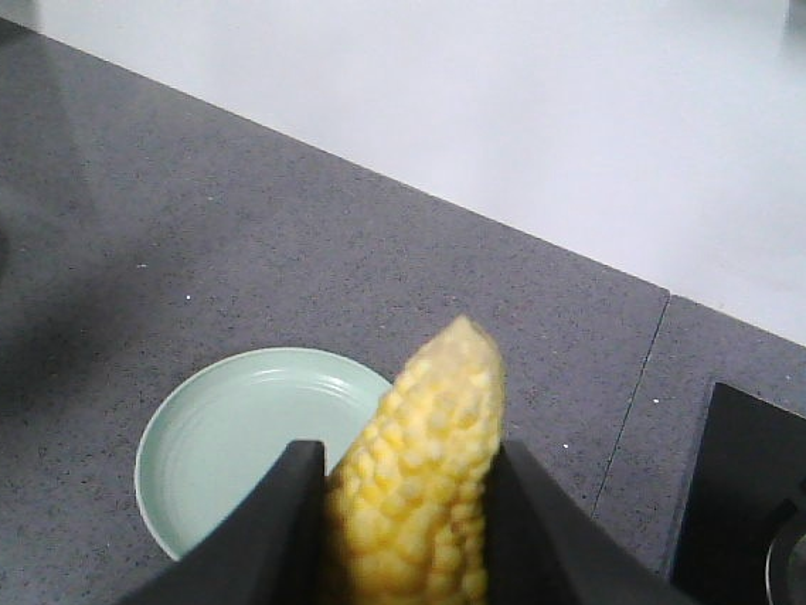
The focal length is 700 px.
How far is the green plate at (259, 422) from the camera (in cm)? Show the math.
True size ≈ 18.6 cm
Opposite edges: (136, 496), (359, 364)
Size in the image = √((359 − 136)² + (496 − 364)²) = 259 px
Distance = focal length × true size ÷ size in the image = 700 × 18.6 ÷ 259 = 50.3 cm
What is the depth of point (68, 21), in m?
0.881
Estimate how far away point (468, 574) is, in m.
0.077
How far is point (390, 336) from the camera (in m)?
0.619
